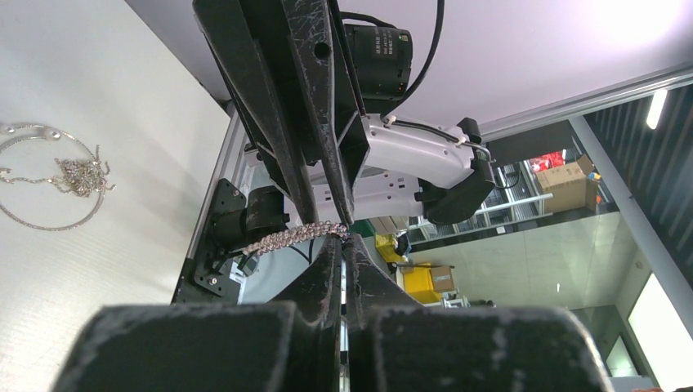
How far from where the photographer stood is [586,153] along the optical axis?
4.012 m

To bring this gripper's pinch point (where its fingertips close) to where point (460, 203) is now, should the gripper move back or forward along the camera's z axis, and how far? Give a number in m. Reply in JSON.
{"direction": "forward", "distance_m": 0.290}

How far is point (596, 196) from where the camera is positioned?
148.50 inches

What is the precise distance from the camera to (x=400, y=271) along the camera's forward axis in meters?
4.405

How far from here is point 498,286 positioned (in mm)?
4546

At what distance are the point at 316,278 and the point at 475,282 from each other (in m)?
4.889

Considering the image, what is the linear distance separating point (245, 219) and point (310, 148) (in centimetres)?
39.7

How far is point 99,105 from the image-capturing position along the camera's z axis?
449 mm

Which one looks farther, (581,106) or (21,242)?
(581,106)

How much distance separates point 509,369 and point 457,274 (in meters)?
4.811

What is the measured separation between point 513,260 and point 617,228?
3.713ft

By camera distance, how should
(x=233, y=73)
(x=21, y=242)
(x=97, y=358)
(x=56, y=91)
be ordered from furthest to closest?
(x=56, y=91) → (x=21, y=242) → (x=233, y=73) → (x=97, y=358)

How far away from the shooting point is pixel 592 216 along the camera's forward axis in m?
3.826

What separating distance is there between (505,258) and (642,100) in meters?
2.125

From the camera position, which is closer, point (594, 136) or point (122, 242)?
point (122, 242)

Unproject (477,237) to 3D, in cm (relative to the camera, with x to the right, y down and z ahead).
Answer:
(154.8, 47.9, 419.8)

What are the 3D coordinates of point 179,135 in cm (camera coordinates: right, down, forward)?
(-27.4, -10.1, 56.7)

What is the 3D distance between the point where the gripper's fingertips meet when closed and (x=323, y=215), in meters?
0.354

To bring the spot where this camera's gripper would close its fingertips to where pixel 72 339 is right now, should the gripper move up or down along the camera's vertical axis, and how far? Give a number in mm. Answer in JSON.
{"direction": "down", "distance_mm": 128}

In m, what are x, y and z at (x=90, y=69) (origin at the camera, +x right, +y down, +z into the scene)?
(-0.333, -0.165, 0.449)

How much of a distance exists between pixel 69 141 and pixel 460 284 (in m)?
4.727

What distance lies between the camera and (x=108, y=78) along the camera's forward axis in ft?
1.544

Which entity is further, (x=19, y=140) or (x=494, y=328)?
(x=19, y=140)

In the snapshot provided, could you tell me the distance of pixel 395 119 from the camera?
1.205ft

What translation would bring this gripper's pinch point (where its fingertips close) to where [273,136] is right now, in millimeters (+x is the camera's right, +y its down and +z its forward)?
(-33, -45, 11)

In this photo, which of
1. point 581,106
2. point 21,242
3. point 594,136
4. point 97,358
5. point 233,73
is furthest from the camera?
point 594,136

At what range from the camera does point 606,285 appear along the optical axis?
14.104 ft
